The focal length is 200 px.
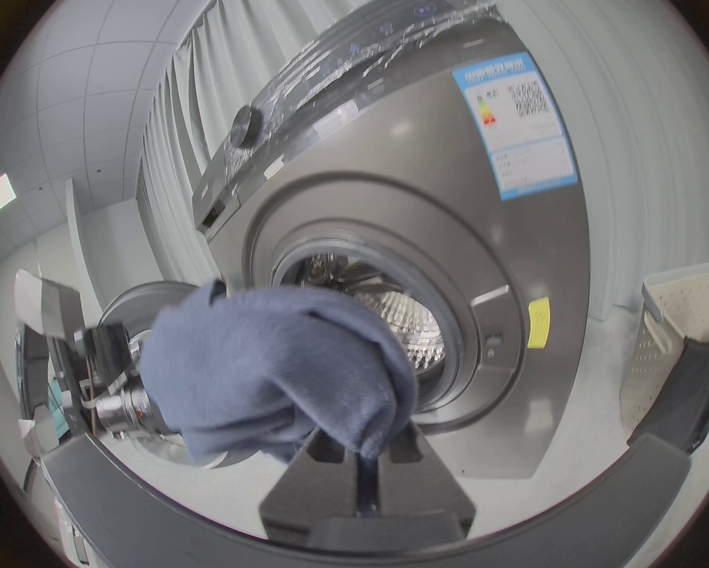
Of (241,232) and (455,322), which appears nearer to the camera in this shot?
(455,322)

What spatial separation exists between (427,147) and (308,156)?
0.12 m

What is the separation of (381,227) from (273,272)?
0.19m

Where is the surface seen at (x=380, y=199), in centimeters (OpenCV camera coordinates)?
(2.4, -8.0, 18.2)

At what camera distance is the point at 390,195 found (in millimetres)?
175

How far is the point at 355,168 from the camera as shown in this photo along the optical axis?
0.571 feet

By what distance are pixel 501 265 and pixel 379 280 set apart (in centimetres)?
43.7

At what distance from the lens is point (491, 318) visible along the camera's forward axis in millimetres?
177

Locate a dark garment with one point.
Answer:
(690, 391)

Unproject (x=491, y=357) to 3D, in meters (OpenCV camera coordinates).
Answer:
(0.152, 0.084, 0.193)

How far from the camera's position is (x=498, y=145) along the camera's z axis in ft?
0.36

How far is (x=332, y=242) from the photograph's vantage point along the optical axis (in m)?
0.23

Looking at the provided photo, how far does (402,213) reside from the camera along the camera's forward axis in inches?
7.01

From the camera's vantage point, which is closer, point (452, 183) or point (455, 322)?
point (452, 183)

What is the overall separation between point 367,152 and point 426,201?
0.07 m

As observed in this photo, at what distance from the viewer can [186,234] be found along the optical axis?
51.53 inches

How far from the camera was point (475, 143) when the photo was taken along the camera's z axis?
118 millimetres
